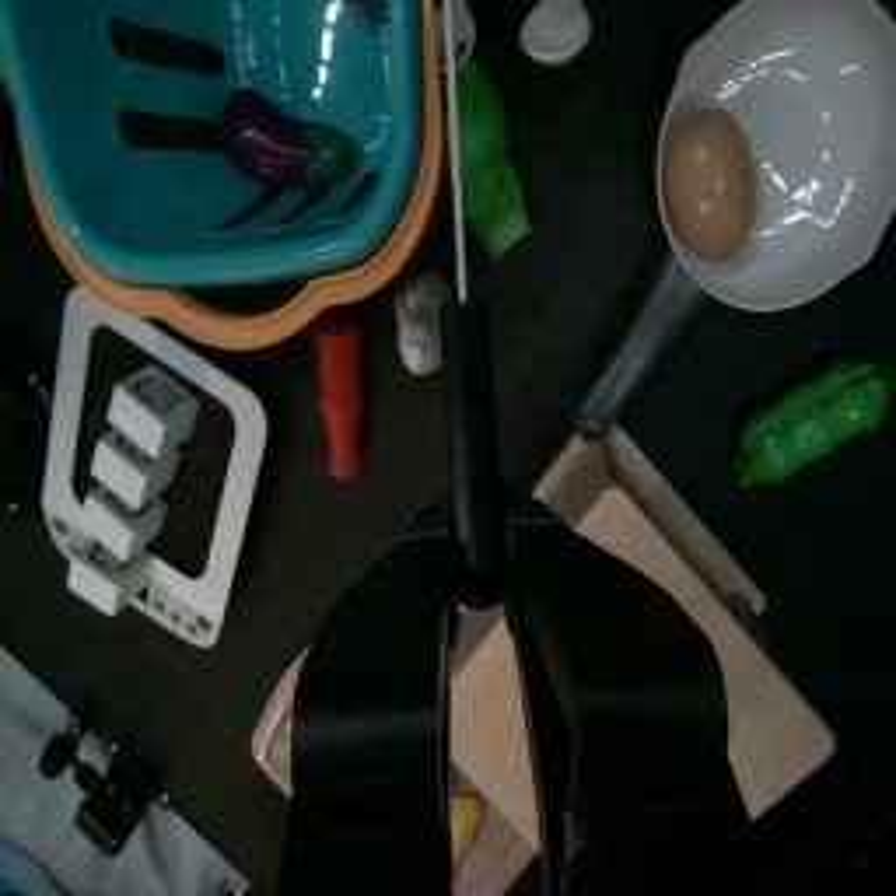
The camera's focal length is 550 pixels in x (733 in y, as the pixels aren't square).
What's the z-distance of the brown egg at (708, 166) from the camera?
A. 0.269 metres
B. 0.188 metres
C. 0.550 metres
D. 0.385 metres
A
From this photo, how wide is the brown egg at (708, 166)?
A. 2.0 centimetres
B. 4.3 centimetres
B
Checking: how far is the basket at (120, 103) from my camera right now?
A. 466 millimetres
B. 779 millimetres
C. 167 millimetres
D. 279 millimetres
D
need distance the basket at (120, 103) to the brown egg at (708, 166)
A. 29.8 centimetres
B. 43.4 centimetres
A
